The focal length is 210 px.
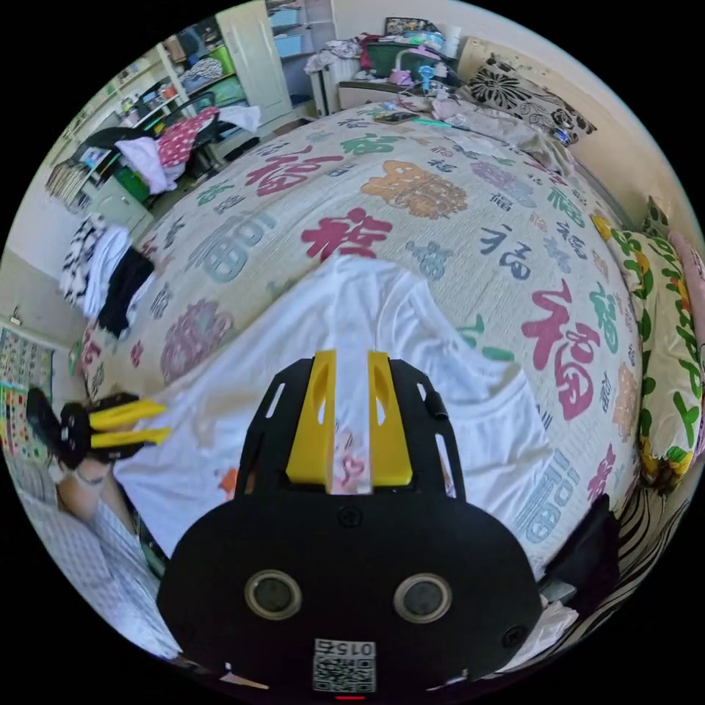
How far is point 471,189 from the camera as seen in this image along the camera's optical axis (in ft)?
0.993

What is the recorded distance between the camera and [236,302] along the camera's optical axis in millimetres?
271

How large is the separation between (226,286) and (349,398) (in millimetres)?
256

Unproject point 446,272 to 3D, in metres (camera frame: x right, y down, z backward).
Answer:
(0.130, -0.122, -0.261)

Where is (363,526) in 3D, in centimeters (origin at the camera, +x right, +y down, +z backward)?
(0.2, 4.3, -4.2)

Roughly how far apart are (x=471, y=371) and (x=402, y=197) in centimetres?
31.4

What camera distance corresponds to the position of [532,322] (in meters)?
0.238

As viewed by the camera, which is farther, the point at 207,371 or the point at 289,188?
the point at 289,188

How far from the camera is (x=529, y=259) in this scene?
263 millimetres

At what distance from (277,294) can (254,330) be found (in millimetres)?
60

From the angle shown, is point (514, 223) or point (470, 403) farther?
point (514, 223)

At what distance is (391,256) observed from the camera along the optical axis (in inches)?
10.70

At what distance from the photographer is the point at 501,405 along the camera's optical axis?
8.31 inches

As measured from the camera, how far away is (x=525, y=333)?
9.26 inches

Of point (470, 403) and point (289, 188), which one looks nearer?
point (470, 403)

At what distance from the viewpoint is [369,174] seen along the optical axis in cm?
30.6

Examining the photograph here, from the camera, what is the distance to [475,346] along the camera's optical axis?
23.5 centimetres

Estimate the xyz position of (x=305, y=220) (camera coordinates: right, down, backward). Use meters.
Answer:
(-0.079, -0.223, -0.288)

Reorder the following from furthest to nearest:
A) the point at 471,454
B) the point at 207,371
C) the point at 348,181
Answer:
1. the point at 348,181
2. the point at 207,371
3. the point at 471,454

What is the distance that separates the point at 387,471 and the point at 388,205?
0.381m

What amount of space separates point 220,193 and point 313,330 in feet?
1.549

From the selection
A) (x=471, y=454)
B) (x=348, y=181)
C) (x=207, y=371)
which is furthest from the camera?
(x=348, y=181)

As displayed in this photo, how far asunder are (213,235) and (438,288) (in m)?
0.408
